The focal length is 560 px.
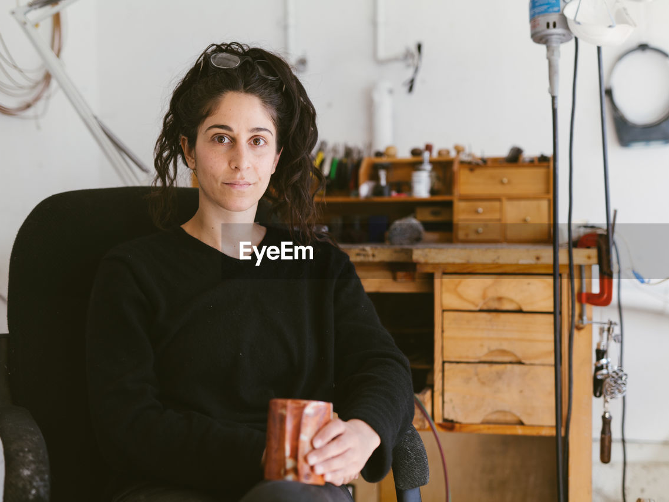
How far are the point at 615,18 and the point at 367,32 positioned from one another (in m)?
1.16

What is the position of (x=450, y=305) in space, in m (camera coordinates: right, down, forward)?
(0.26, 0.12, 1.27)

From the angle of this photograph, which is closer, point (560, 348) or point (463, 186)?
point (560, 348)

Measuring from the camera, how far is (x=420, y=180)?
1.80 metres

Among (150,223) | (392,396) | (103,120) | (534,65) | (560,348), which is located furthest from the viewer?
(103,120)

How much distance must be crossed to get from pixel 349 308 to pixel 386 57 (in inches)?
54.2

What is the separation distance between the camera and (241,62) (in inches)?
35.9

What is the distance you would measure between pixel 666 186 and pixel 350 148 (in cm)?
104

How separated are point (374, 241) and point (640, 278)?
2.75ft

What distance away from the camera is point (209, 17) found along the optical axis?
2.21 m

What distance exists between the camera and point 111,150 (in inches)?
53.6

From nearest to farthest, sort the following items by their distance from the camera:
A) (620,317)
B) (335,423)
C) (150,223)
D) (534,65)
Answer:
(335,423) → (150,223) → (620,317) → (534,65)

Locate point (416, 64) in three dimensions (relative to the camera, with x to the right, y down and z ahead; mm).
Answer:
(292, -667, 2018)

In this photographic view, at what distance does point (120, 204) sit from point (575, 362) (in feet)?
3.24

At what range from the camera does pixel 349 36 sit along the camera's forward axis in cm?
209

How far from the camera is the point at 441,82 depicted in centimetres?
201

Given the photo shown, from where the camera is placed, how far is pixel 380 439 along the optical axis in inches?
29.3

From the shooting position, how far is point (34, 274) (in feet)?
2.79

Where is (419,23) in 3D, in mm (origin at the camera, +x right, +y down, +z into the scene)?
(304, -817, 2026)

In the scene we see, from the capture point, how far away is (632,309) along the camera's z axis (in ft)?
6.00

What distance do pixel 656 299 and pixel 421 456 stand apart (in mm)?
1347

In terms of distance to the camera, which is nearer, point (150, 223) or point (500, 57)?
point (150, 223)
